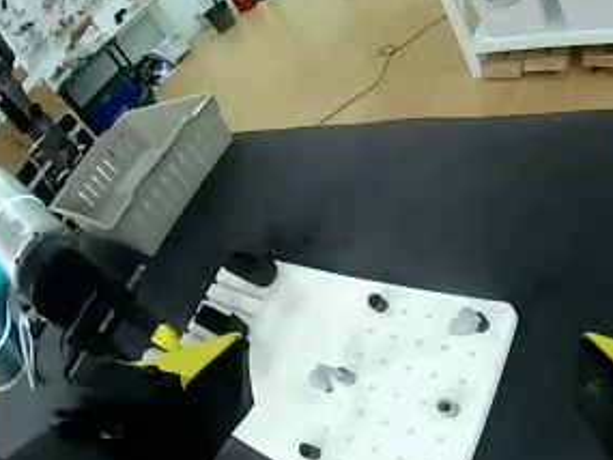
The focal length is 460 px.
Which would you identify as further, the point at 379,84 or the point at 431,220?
the point at 379,84

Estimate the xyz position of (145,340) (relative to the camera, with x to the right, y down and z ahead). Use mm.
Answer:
(-190, 127, 492)

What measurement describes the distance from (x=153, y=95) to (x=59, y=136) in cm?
174.8

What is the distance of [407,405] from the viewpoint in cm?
27.4

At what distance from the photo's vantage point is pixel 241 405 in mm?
108

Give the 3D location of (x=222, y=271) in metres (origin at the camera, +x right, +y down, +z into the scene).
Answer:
(-0.088, 0.044, 0.467)

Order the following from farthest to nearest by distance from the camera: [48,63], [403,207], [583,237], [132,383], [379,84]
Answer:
[48,63] → [379,84] → [403,207] → [583,237] → [132,383]

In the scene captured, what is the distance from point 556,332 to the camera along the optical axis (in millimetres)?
246

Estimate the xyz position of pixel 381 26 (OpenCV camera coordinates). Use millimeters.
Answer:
(388, -1152, 2383)

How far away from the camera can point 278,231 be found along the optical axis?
469 millimetres

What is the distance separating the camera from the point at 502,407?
0.24m

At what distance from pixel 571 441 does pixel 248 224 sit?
1.270ft

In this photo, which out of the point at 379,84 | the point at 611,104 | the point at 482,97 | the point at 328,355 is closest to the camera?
the point at 328,355

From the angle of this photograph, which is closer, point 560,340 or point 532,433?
point 532,433

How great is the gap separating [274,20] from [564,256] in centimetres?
366.6

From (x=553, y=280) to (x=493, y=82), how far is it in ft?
5.08

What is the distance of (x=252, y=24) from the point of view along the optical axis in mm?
3684

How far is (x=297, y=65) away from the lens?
2.62 meters

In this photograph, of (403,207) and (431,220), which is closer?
(431,220)

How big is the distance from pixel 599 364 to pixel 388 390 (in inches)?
8.69

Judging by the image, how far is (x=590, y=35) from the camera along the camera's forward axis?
3.977ft

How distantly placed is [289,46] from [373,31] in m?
0.70

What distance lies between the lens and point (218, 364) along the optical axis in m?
0.10
